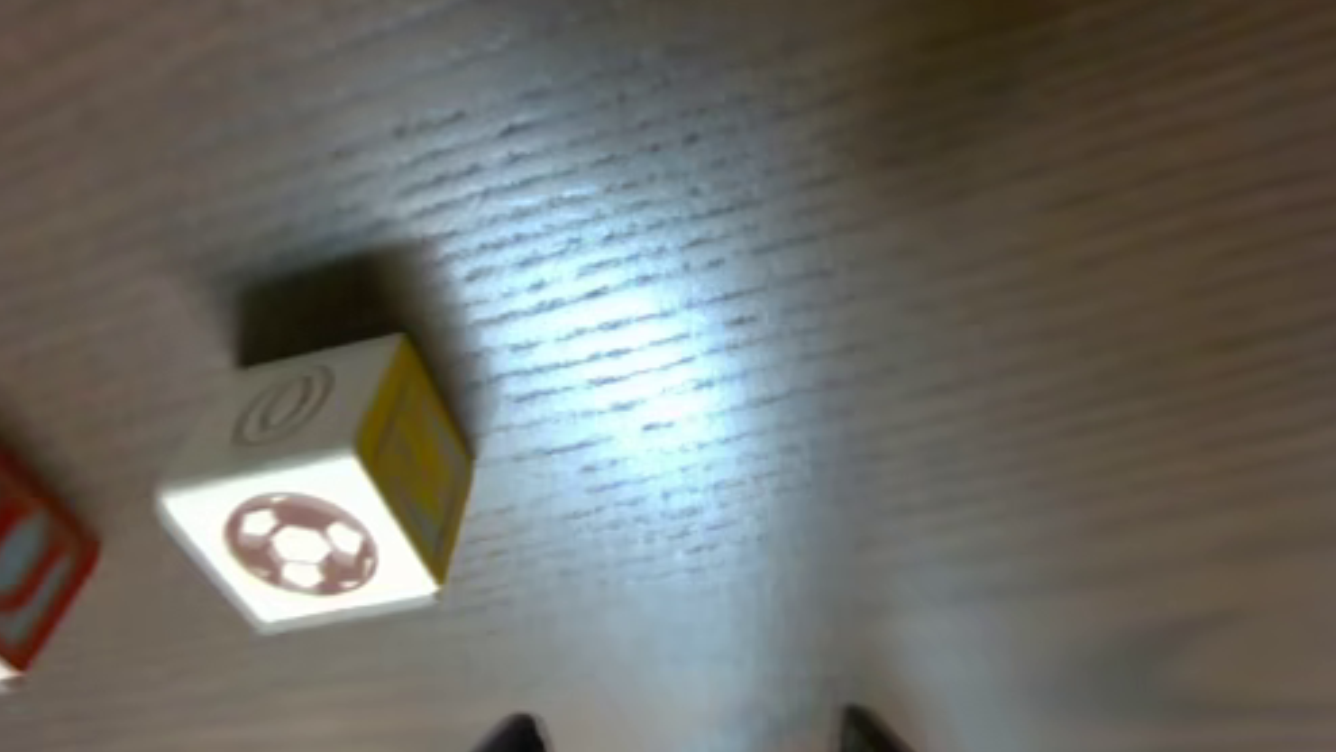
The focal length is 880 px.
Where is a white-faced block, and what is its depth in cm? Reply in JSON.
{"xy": [317, 480], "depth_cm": 11.6}
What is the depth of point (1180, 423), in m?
0.147
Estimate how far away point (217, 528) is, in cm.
12.2
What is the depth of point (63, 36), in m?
0.108
